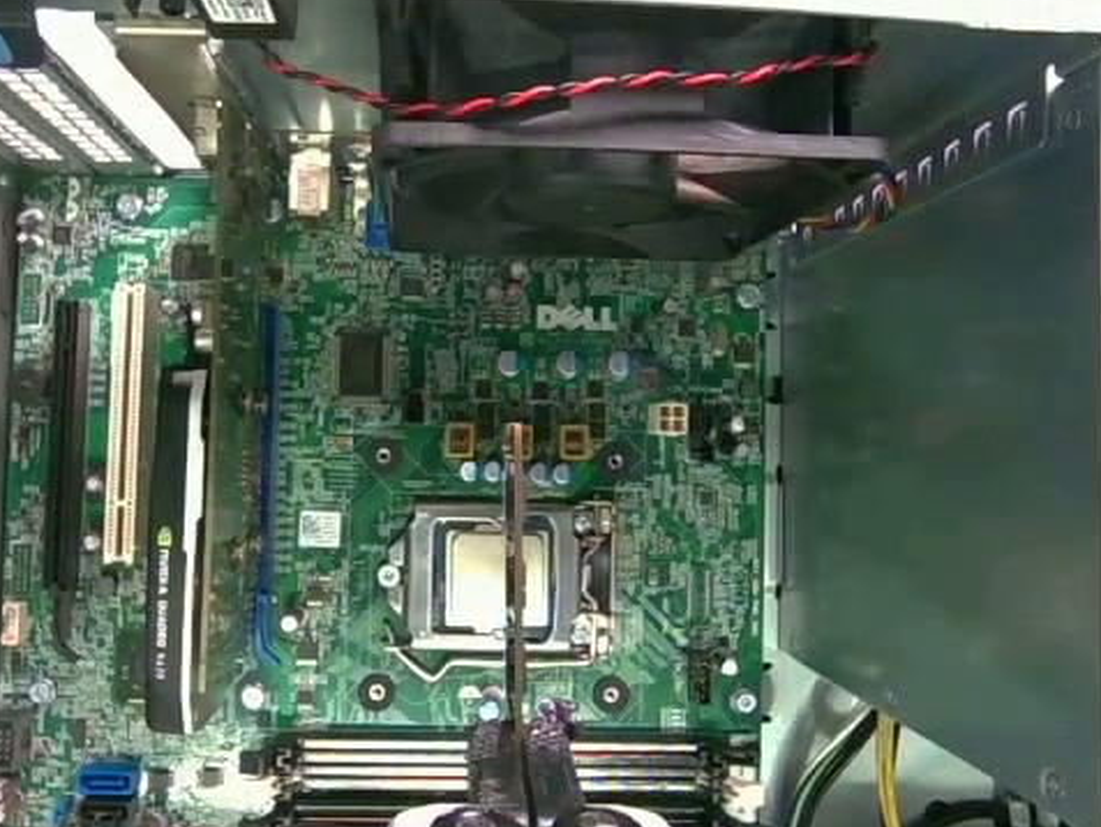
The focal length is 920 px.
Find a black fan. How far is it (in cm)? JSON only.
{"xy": [626, 146], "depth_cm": 15.6}
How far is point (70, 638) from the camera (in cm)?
28.5
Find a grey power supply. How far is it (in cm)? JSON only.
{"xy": [949, 504], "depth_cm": 20.7}
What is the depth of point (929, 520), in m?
0.216
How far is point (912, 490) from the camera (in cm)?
22.4
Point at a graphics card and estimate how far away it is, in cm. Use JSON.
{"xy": [176, 530], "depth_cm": 22.2}
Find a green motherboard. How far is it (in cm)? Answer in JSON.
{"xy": [398, 366], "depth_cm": 29.7}
